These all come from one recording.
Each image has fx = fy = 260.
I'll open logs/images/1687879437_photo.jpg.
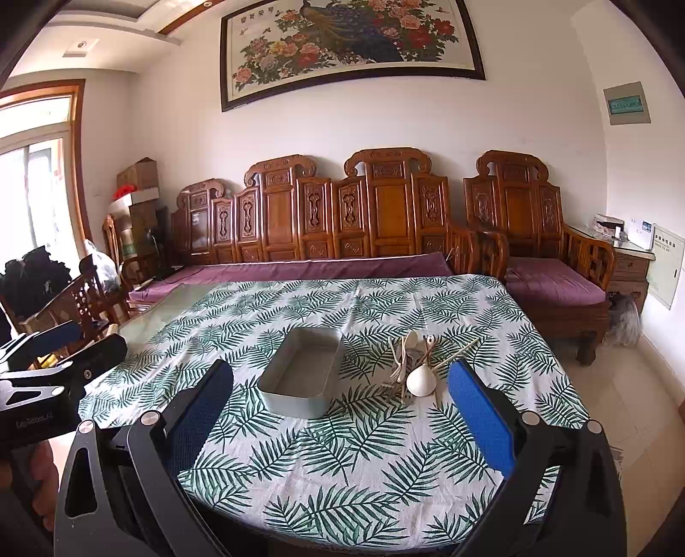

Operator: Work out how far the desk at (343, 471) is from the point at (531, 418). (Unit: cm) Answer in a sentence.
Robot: The straight-line distance between the desk at (343, 471) and the point at (531, 418) is 32.7 centimeters.
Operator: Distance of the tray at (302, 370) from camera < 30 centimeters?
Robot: no
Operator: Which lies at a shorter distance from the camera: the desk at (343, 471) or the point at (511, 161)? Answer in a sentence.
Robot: Looking at the desk at (343, 471) and the point at (511, 161), the camera sits closer to the desk at (343, 471).
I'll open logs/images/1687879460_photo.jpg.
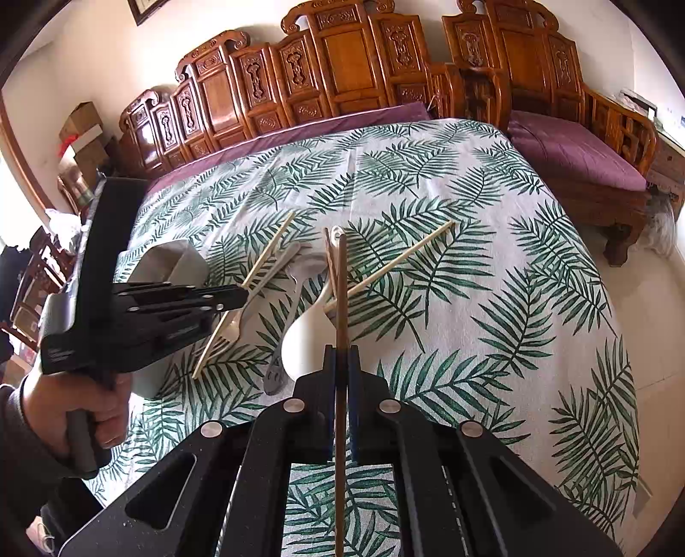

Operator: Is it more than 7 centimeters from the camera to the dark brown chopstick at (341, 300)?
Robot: yes
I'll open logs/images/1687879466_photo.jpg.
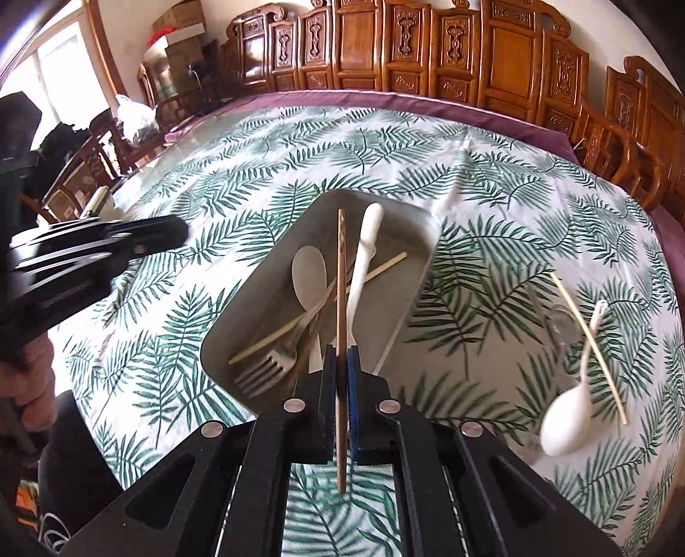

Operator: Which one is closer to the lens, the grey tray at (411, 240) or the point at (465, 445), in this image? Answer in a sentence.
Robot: Comparing the grey tray at (411, 240) with the point at (465, 445), the nearer to the camera is the point at (465, 445).
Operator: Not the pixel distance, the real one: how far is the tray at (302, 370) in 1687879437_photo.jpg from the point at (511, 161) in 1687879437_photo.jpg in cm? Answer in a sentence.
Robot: From the tray at (302, 370) in 1687879437_photo.jpg to the point at (511, 161) in 1687879437_photo.jpg it is 161.5 centimeters.
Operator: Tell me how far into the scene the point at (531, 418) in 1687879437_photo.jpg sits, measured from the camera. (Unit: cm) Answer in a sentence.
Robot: From where the picture was taken, the point at (531, 418) in 1687879437_photo.jpg is about 6.5 centimeters away.
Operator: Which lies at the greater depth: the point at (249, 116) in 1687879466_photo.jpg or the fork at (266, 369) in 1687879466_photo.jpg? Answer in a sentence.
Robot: Comparing how far the point at (249, 116) in 1687879466_photo.jpg and the fork at (266, 369) in 1687879466_photo.jpg are from the camera, the farther is the point at (249, 116) in 1687879466_photo.jpg.
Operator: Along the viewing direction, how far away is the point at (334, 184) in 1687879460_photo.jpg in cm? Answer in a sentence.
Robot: Relative to the camera, the point at (334, 184) in 1687879460_photo.jpg sits at a depth of 38.9 centimeters.
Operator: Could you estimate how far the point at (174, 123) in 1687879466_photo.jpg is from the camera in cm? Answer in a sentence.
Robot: The image puts the point at (174, 123) in 1687879466_photo.jpg at a depth of 116.8 centimeters.
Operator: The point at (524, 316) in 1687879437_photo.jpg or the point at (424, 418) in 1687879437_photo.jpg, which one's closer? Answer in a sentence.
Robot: Comparing the point at (424, 418) in 1687879437_photo.jpg with the point at (524, 316) in 1687879437_photo.jpg, the nearer to the camera is the point at (424, 418) in 1687879437_photo.jpg.
